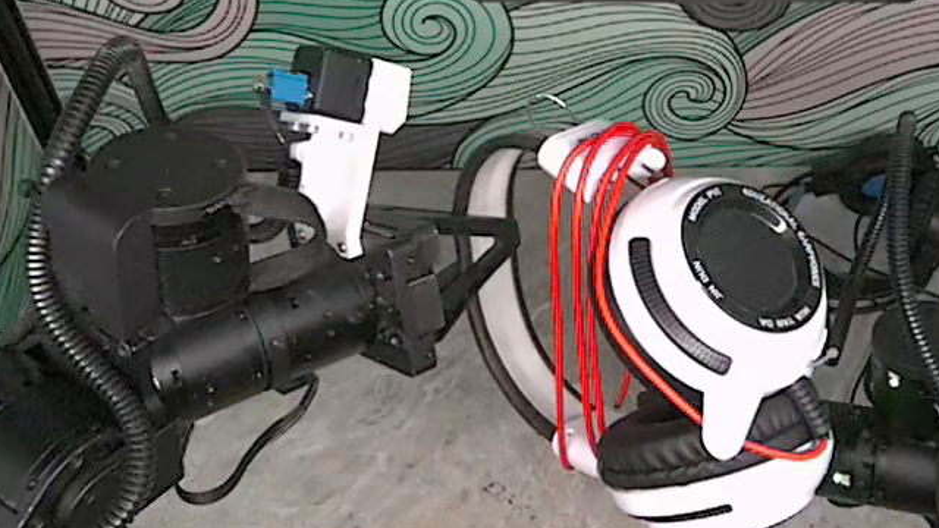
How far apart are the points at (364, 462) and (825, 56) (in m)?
0.663
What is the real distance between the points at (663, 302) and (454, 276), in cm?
16.4
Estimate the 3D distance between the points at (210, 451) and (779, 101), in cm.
72.4
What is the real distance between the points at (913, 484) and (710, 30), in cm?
69.0
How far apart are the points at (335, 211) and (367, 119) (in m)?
0.044
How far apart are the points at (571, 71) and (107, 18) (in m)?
0.500
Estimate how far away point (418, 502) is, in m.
0.982
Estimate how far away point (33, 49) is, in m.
1.142
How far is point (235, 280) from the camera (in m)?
0.422
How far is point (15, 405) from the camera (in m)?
0.391
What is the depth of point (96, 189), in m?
0.385
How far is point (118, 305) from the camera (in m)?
0.383
